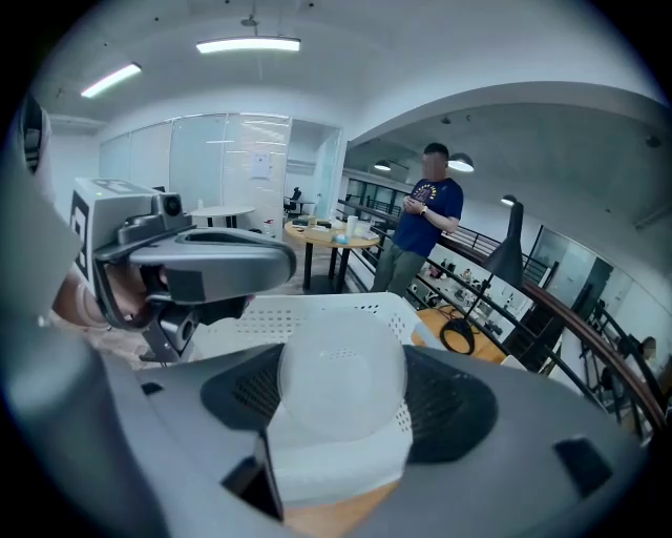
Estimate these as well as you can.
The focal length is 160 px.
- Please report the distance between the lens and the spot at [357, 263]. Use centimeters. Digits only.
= 249.5
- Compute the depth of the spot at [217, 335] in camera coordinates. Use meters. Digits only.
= 0.212
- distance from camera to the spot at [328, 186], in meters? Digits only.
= 2.993
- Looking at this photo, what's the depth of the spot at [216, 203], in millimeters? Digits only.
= 2191
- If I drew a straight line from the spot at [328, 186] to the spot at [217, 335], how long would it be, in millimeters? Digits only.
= 3302
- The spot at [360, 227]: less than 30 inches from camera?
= nope
